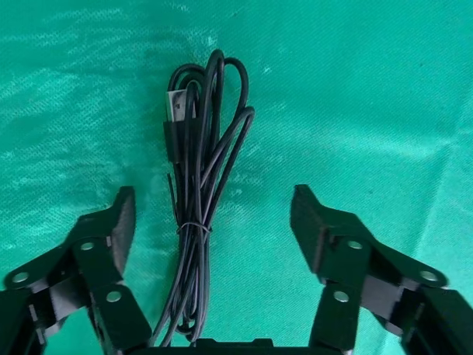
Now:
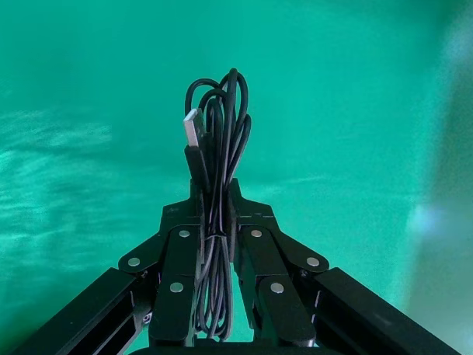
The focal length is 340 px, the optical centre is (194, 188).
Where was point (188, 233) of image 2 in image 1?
on the gripper
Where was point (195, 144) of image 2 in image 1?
moved
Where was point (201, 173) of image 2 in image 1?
moved
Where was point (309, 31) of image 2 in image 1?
out of view
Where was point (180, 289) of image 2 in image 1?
on the gripper
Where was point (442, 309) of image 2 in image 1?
out of view
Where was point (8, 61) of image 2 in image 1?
out of view
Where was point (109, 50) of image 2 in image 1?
out of view
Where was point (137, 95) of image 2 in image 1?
out of view
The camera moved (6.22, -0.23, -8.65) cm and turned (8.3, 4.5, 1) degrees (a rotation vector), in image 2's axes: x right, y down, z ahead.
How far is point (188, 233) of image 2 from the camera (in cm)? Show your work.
In image 1: it moves with the camera, so can't triangulate
Estimated depth ≈ 11.3 cm
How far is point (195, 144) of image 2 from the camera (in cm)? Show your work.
In image 1: it moved, so can't triangulate
Estimated depth ≈ 13.7 cm
